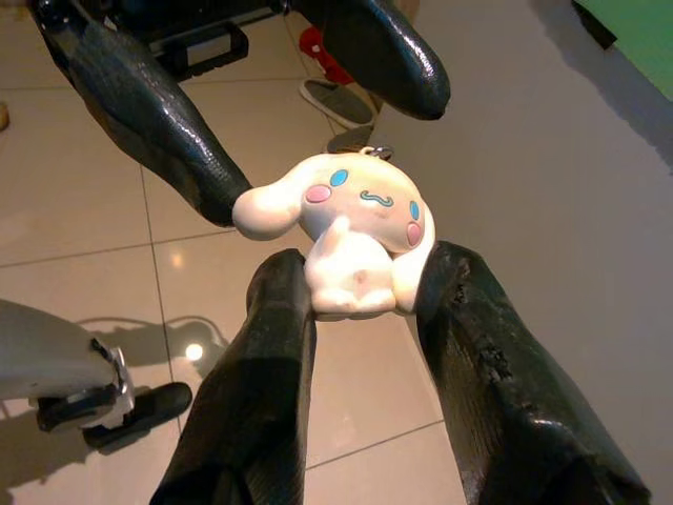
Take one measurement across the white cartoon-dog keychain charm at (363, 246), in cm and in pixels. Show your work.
True size ≈ 4.0 cm
Edges: (291, 169), (414, 299)
Apparent size = √((414 - 291)² + (299 - 169)²) = 179 px
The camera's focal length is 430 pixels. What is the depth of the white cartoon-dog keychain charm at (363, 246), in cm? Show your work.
Distance from the camera = focal length × true size / apparent size = 430 × 4.0 / 179 = 9.6 cm
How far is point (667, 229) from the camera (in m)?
0.436
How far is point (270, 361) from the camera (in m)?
0.063
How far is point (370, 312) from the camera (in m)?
0.091
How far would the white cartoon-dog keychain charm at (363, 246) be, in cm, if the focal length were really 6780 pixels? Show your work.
Distance from the camera = focal length × true size / apparent size = 6780 × 4.0 / 179 = 151.5 cm
